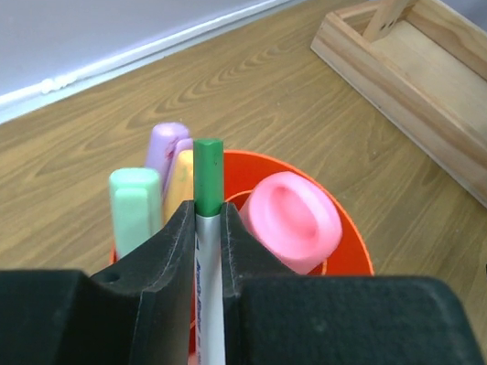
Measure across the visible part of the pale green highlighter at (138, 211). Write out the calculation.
True span ≈ 2.3 cm
Edge pixels: (112, 214), (161, 209)
Apparent span = √((161 − 112)² + (214 − 209)²) = 49 px
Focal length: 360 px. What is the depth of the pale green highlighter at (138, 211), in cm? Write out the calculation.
Depth = focal length × true span ÷ apparent span = 360 × 2.3 ÷ 49 = 16.9 cm
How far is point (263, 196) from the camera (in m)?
0.147
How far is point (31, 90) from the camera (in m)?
0.359
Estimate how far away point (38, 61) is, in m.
0.348
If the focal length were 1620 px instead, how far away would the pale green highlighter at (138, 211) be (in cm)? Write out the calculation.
Depth = focal length × true span ÷ apparent span = 1620 × 2.3 ÷ 49 = 76.0 cm
